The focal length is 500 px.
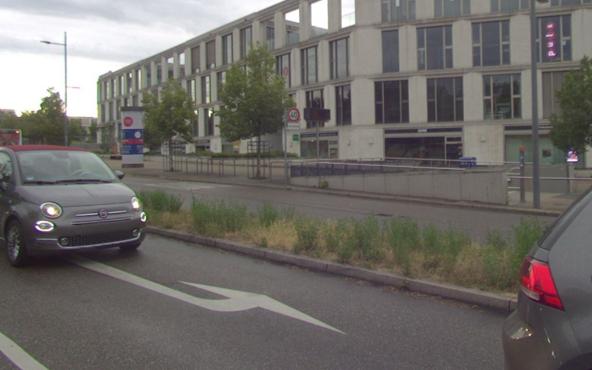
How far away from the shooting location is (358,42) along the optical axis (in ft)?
130

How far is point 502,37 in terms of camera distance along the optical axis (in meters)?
35.7

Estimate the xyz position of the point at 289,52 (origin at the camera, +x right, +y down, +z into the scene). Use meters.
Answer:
(-0.57, -12.30, 47.61)

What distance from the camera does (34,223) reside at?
21.5ft

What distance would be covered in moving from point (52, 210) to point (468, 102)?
34.5 meters

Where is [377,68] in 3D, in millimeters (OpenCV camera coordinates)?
(6517, -8970, 39244)

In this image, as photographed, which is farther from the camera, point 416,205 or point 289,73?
point 289,73

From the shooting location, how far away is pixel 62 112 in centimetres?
4667

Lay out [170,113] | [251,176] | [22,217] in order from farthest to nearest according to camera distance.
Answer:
[170,113], [251,176], [22,217]

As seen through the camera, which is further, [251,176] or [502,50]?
[502,50]

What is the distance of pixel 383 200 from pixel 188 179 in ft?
43.6

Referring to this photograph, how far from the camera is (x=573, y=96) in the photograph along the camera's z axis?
81.8 feet

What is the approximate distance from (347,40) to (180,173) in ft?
61.7

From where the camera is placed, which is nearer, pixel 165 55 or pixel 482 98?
pixel 482 98

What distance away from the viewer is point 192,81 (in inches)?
2574

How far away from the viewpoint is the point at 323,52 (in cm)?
4331

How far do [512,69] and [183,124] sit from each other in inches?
926

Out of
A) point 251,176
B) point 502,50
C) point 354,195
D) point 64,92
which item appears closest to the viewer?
point 354,195

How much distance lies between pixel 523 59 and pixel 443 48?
594 cm

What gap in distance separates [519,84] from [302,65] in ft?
64.9

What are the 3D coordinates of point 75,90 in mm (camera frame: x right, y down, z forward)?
(-17422, -7384, 41334)

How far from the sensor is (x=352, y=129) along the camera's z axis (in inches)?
1601

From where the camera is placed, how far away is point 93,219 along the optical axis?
6962 millimetres
